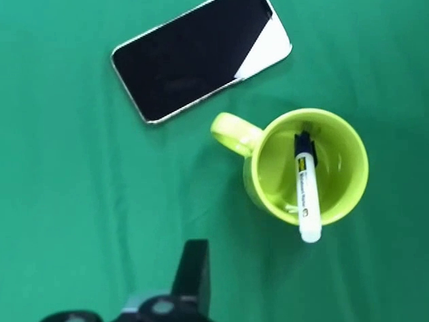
Prompt: How long is the black phone located at (189, 49), measured along its longest visible side, in inches?
Response: Best guess, 5.8 in.

Prompt: Would the black phone located at (189, 49) make it through a 2 in-wide passage?
Response: no

Prompt: How far is the black phone located at (189, 49) to the marker located at (309, 192), in inches?
Response: ~6.8 in

Prompt: Camera-to-black phone located at (189, 49) range, in inches?
Response: Roughly 17.1 in.

